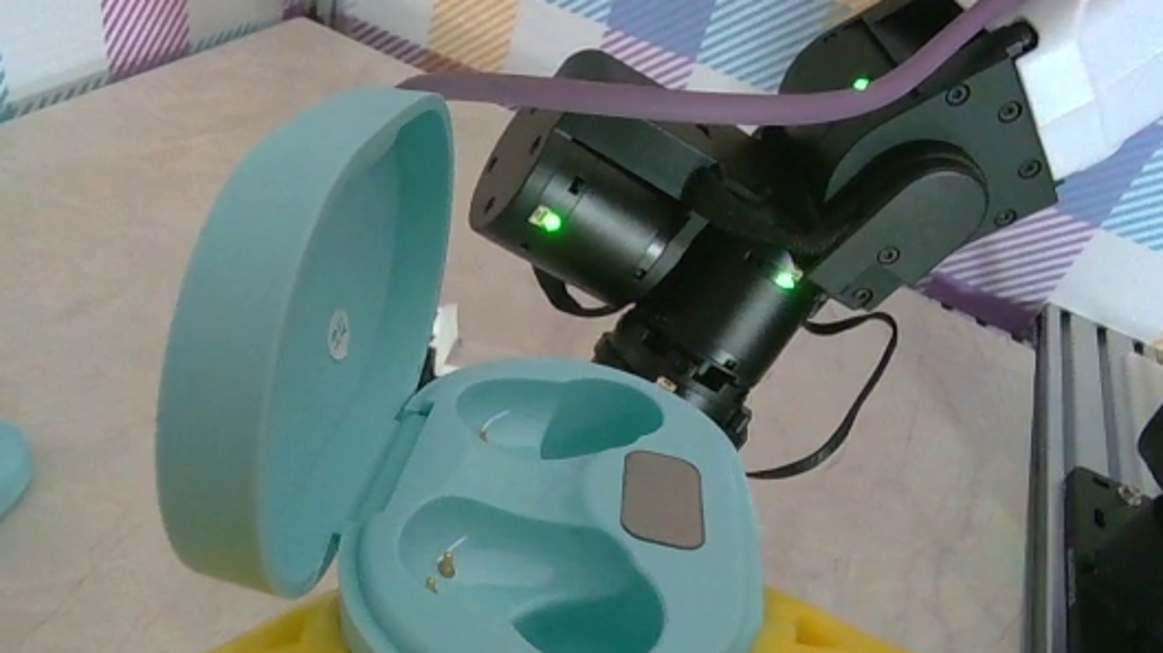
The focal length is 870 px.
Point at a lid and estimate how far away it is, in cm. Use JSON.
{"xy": [330, 315], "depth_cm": 9.5}
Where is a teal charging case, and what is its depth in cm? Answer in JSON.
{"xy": [537, 519], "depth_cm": 8.5}
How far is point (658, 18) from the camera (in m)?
0.75
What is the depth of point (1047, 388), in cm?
62.2
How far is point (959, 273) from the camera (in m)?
0.74
